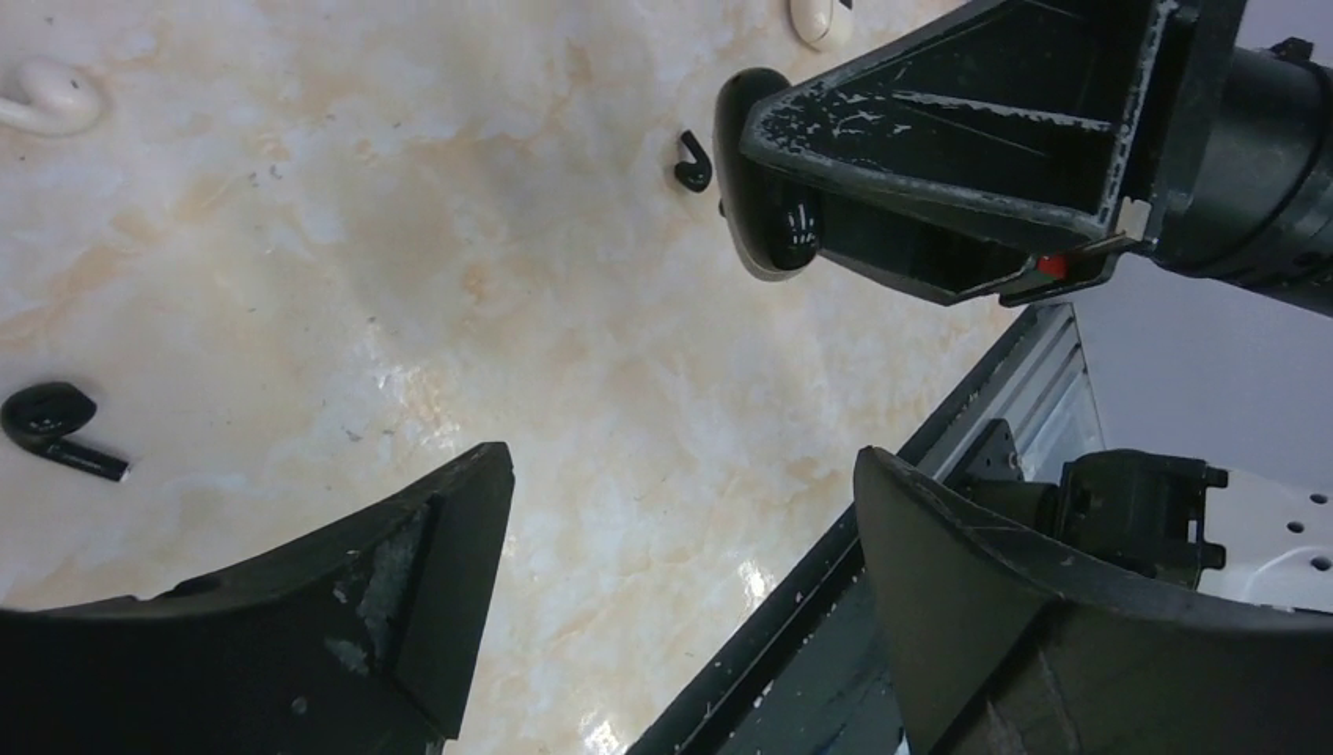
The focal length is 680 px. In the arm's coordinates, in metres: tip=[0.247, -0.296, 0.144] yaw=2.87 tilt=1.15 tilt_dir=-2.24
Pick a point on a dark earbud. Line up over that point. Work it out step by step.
Dark earbud: at (47, 409)
Where the gripper would land: (439, 466)
Gap right in the image ≈ -0.106 m
Gap up in the image ≈ 0.013 m
Image right, in the arm's axes = (cos(yaw), sin(yaw)) = (cos(2.87), sin(2.87)) = (-0.963, 0.268)
Image up, in the arm's axes = (-sin(yaw), cos(yaw)) = (-0.268, -0.963)
Move = gap right × image right + gap up × image up = -0.106 × (-0.963, 0.268) + 0.013 × (-0.268, -0.963) = (0.099, -0.041) m
Goal = tip + move = (0.247, -0.296) + (0.099, -0.041) = (0.346, -0.337) m
Length of the move = √(0.099² + (-0.041)²) = 0.107 m
Lined up to begin with (within 0.02 m)? 0.107 ≥ 0.02, so no
